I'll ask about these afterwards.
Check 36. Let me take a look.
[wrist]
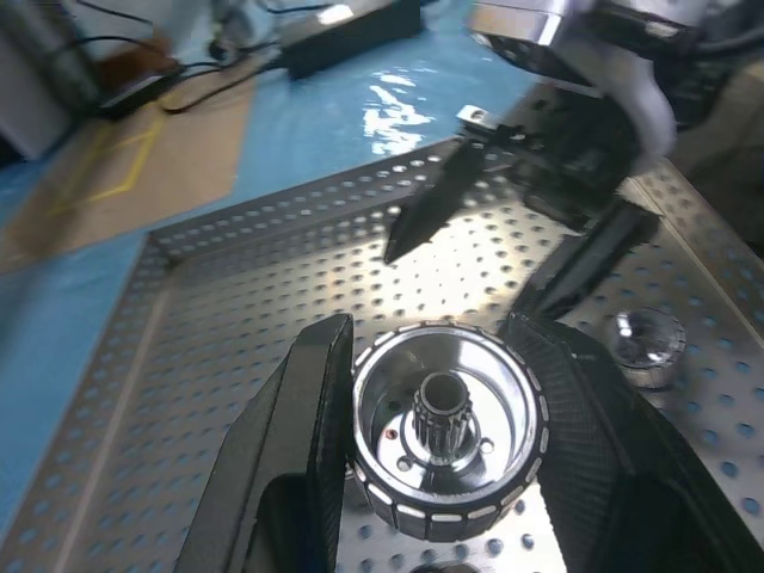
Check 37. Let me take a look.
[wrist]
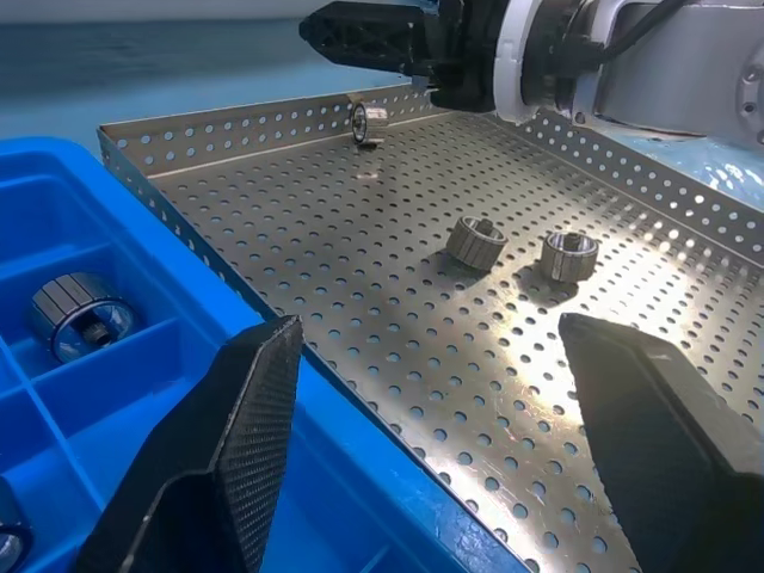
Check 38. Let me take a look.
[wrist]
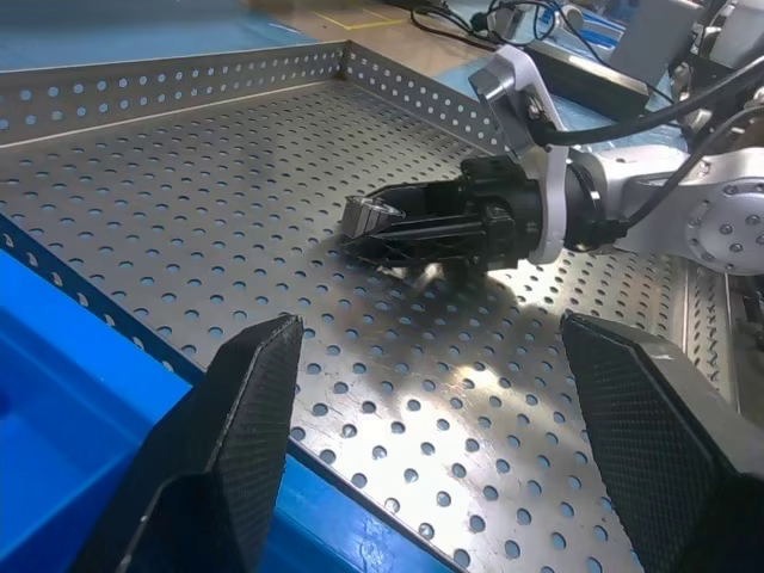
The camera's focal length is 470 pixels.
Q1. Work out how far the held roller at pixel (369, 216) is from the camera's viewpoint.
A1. 26.3cm

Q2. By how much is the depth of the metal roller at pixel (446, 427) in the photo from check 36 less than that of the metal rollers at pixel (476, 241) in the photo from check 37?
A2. 21.4cm

